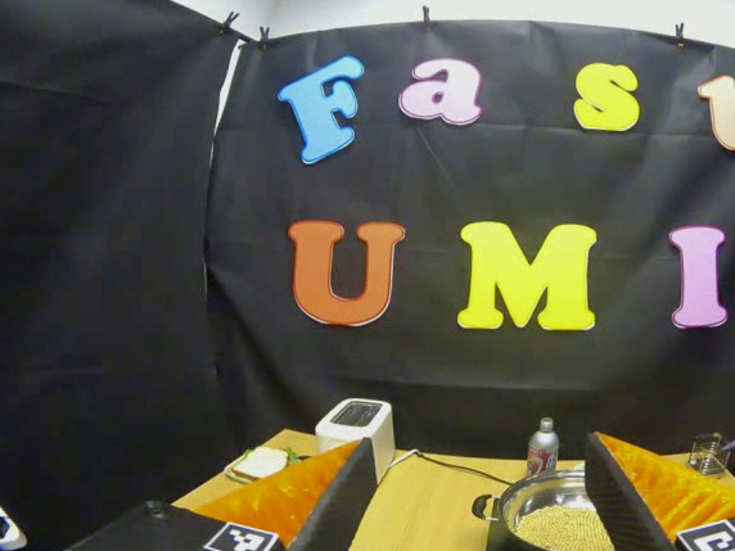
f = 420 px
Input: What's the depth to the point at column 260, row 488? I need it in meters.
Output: 0.107 meters
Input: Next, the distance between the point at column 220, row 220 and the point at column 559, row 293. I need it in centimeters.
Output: 87.8 centimeters
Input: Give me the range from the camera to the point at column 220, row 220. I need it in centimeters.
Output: 106.2 centimeters
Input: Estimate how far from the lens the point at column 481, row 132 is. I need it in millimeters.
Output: 854 millimeters
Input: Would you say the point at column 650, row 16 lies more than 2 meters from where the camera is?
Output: no
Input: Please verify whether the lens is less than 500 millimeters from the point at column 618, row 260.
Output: no
